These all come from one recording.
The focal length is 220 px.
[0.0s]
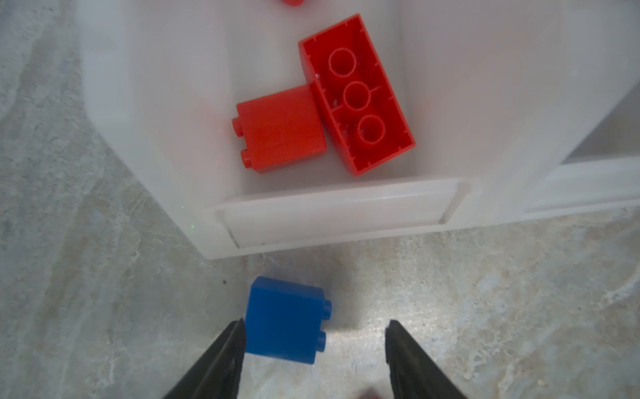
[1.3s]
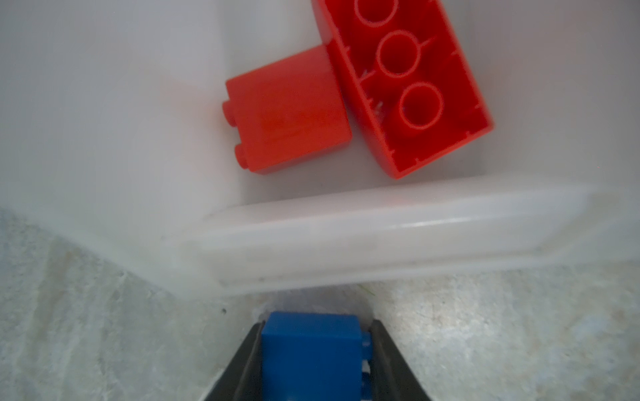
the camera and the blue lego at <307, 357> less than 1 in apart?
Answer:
no
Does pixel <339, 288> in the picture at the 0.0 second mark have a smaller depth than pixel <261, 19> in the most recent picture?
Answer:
no
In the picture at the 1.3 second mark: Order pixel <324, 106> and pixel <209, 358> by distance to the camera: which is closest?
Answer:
pixel <324, 106>
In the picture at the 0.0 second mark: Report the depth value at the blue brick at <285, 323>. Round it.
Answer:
approx. 4 in
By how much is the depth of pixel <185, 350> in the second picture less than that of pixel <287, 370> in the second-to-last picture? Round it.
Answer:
1 in
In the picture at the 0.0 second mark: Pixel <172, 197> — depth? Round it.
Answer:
approx. 3 in
